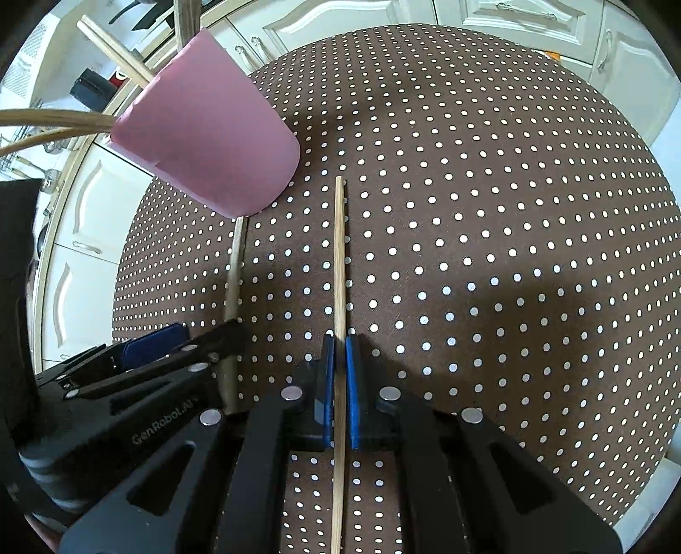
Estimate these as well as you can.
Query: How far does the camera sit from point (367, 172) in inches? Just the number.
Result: 5.6
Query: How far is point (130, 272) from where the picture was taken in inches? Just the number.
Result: 8.7
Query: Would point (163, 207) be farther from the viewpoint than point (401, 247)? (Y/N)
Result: Y
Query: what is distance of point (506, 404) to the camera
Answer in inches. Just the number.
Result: 3.6
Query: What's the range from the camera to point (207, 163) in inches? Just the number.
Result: 4.4
